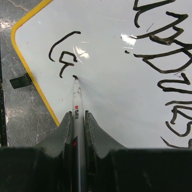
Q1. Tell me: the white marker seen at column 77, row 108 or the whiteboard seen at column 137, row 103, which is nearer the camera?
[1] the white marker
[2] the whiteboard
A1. 1

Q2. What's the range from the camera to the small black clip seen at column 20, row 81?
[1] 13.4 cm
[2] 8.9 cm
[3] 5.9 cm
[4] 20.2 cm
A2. 4

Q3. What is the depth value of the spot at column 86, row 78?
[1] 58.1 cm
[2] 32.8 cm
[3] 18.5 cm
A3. 3

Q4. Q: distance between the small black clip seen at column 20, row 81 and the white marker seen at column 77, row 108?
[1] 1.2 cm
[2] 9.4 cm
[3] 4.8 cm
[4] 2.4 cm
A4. 2

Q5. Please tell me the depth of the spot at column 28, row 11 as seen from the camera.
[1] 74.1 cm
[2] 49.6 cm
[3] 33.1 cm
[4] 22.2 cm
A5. 4

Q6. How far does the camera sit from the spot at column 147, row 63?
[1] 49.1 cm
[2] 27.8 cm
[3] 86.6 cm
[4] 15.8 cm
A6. 4

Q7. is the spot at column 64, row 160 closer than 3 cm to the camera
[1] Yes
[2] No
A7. 2

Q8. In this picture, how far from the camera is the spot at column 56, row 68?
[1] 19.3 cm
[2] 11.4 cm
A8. 1

